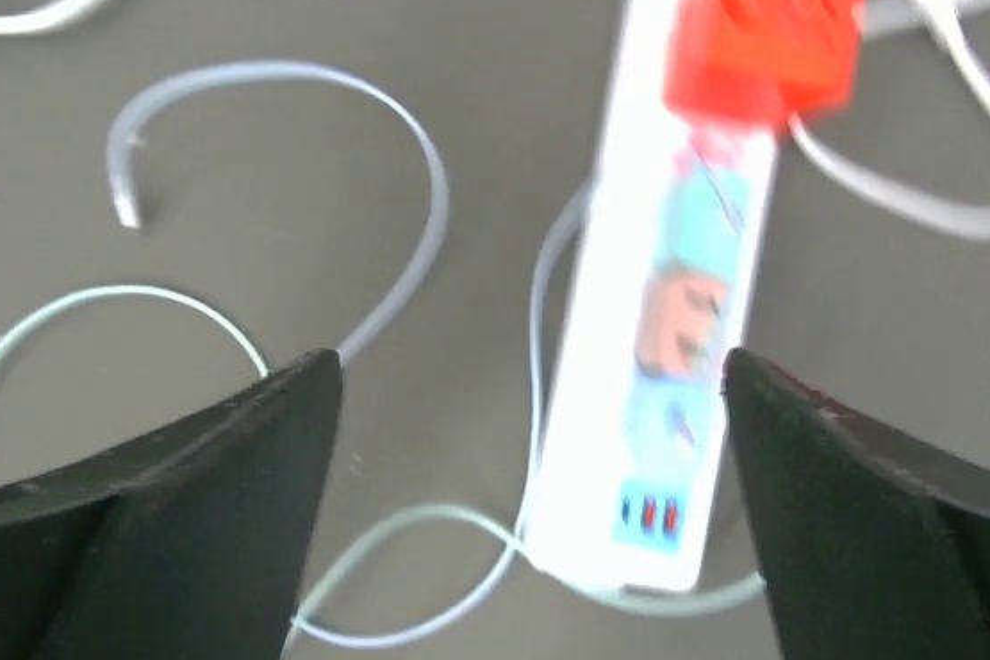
The horizontal direction the red cube plug must move in the image to reach the white strip is left.
Vertical direction in the photo, the white strip to the red cube plug: up.
